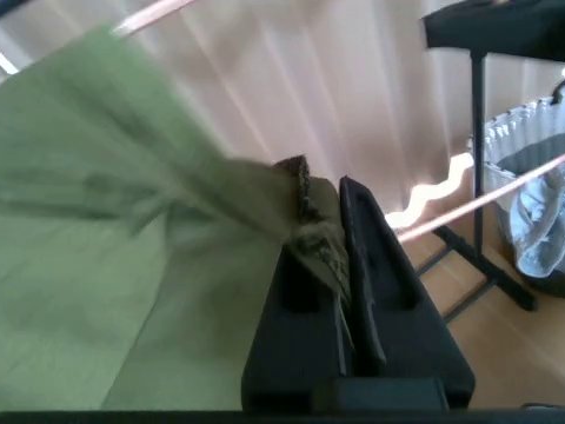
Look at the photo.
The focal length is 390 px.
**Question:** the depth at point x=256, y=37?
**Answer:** 654 mm

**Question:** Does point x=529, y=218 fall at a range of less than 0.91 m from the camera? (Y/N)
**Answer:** Y

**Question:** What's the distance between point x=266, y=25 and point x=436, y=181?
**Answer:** 708 mm

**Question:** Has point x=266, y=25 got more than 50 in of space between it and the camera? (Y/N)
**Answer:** N

